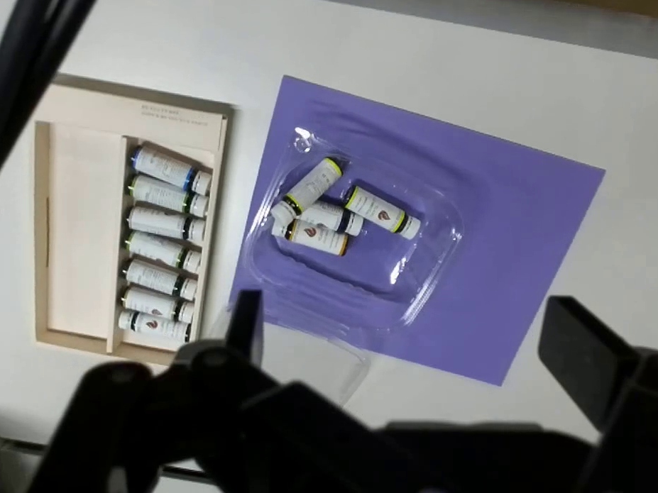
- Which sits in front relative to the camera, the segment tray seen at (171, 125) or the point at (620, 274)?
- the segment tray seen at (171, 125)
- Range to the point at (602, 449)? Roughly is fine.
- 82 mm.
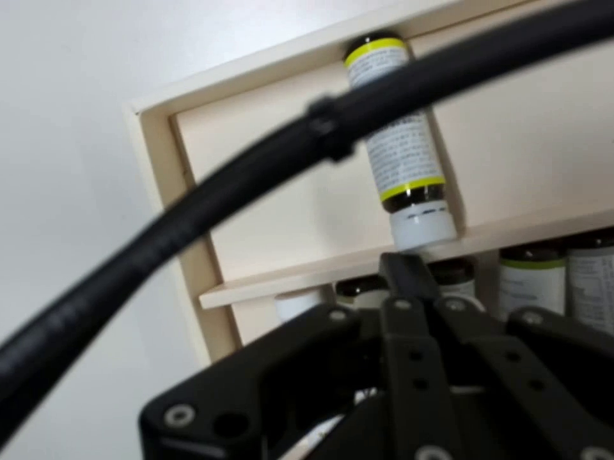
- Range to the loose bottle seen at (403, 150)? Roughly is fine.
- 172 mm.
